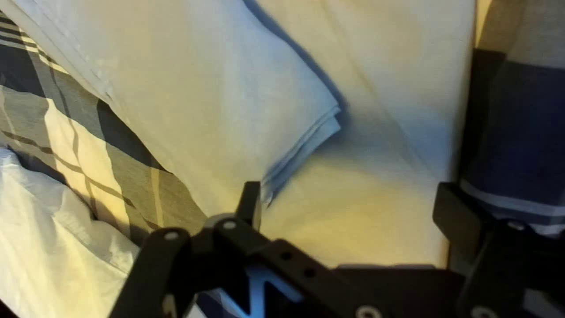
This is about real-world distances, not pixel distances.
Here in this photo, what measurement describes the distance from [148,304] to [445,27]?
162mm

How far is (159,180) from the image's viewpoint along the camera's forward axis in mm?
317

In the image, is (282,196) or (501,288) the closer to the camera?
(501,288)

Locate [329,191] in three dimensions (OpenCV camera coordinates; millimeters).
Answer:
(30, 21, 214)

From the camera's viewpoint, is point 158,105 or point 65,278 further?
point 65,278

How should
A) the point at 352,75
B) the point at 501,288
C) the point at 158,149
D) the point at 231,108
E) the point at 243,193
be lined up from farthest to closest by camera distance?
the point at 158,149
the point at 231,108
the point at 352,75
the point at 243,193
the point at 501,288

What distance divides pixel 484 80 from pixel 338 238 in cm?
12.9

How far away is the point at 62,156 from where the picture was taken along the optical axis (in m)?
0.438

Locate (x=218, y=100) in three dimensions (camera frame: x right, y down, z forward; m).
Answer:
(-0.044, -0.040, 0.215)

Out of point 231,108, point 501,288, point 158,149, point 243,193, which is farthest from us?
point 158,149

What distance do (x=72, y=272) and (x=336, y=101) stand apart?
0.386 metres

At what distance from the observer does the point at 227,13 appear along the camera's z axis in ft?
0.630

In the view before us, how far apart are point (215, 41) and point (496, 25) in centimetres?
14.9

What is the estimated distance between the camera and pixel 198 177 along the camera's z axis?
0.833 ft

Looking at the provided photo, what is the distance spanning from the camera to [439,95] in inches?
6.40

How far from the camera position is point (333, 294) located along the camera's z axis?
0.075 m

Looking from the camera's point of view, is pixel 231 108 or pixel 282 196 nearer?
pixel 231 108

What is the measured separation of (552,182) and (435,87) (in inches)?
2.69

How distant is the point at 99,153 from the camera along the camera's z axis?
0.369 m

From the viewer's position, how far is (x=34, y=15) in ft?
0.990

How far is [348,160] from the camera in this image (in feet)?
0.652

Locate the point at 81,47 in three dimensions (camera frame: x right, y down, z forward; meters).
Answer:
(-0.179, -0.100, 0.285)

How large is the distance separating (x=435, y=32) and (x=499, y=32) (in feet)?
0.086
